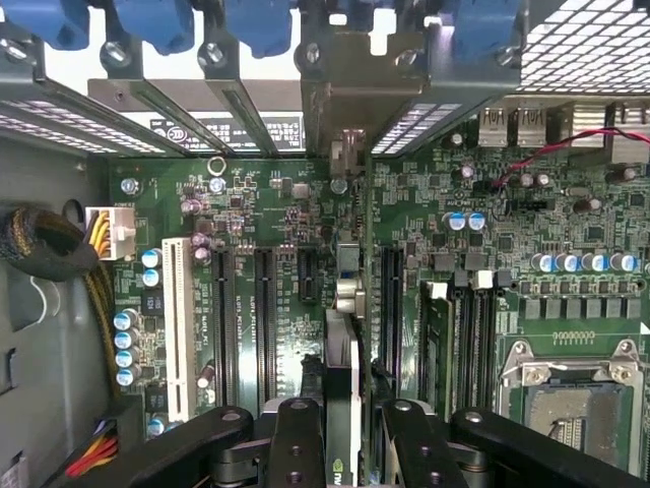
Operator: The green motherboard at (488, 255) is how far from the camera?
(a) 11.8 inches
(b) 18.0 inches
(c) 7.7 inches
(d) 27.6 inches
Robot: c
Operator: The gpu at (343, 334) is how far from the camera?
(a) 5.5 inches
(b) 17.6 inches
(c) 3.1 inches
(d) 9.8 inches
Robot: a
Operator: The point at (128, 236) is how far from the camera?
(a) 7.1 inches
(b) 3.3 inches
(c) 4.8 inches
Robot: a
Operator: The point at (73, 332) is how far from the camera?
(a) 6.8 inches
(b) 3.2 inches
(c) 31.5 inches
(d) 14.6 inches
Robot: a
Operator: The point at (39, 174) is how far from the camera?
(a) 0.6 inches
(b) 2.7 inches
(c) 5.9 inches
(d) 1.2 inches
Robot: c
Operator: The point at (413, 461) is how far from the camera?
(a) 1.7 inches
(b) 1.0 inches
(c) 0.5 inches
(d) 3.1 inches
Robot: d
